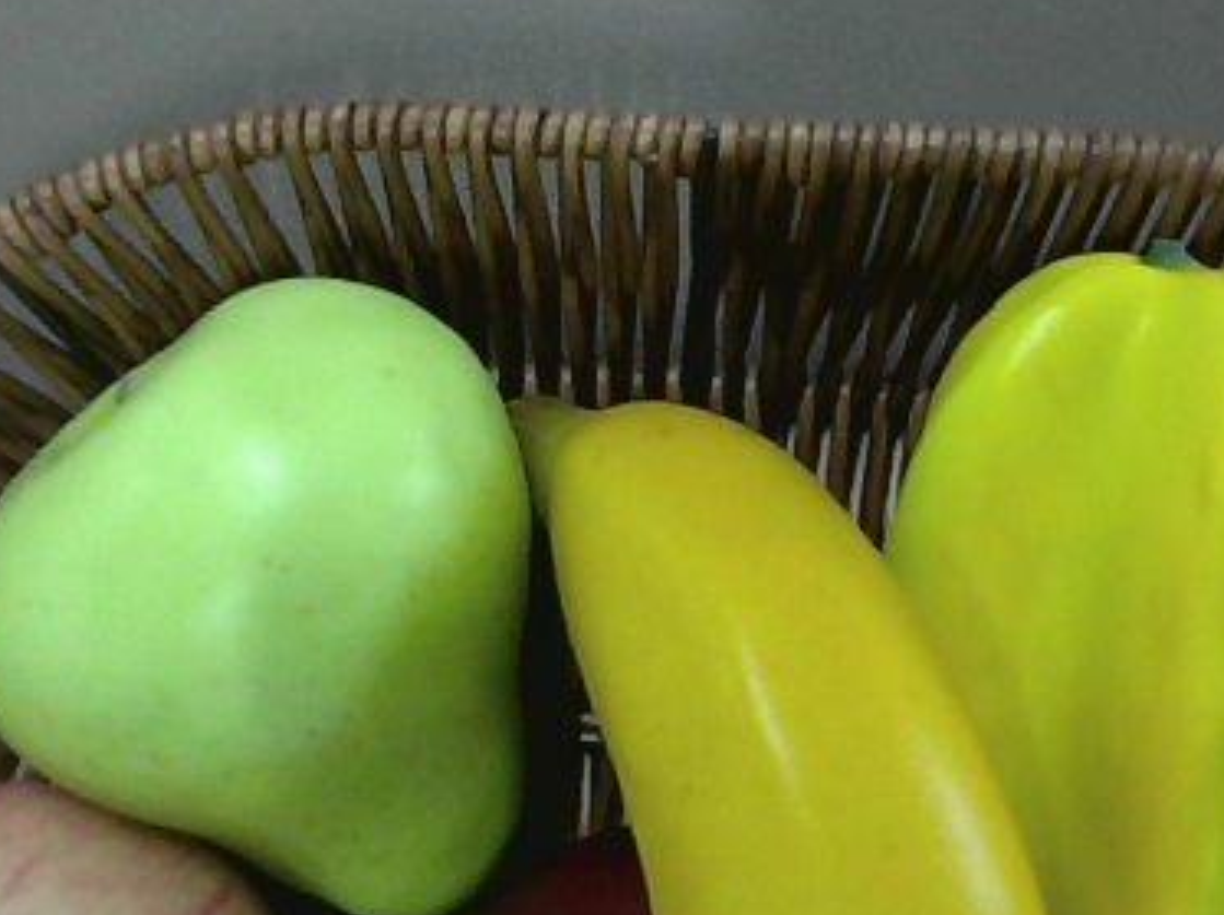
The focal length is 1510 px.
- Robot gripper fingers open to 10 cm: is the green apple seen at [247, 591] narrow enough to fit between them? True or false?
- true
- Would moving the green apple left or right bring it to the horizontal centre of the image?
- right
